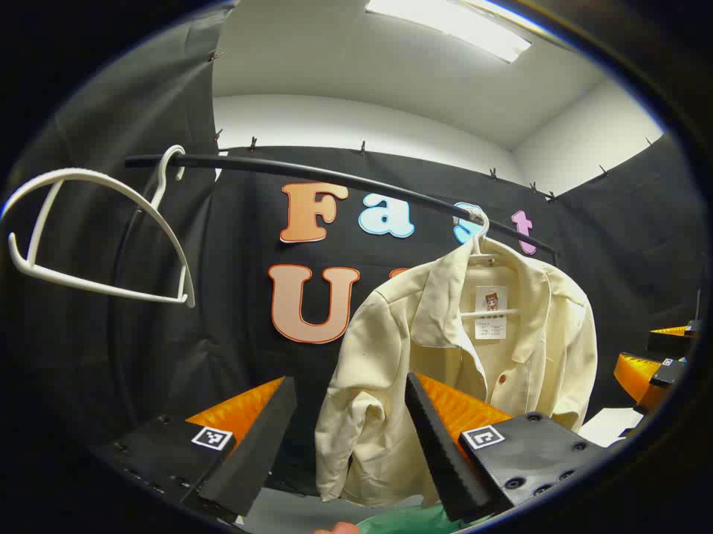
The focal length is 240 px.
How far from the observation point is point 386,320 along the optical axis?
1.070ft

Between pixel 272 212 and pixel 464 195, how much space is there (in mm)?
880

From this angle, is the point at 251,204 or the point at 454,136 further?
the point at 454,136

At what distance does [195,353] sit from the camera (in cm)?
65.2

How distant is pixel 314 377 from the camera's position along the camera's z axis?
29.93 inches

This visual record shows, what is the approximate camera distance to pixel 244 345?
0.78 metres

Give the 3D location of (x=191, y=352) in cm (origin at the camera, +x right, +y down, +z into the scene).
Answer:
(-58.0, 34.2, 63.6)

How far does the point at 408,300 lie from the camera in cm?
34.0

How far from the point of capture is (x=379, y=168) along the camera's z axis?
1.02 metres

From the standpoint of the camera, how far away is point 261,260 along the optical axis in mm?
853

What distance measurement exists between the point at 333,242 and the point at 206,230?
0.54 metres

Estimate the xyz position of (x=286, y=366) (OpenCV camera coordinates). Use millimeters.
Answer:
(-253, 408, 765)

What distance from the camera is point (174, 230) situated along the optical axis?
0.63 metres

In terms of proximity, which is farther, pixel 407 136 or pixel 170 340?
pixel 407 136

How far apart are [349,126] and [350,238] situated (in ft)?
4.04

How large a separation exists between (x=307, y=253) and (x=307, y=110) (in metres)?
1.48

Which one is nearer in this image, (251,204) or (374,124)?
(251,204)
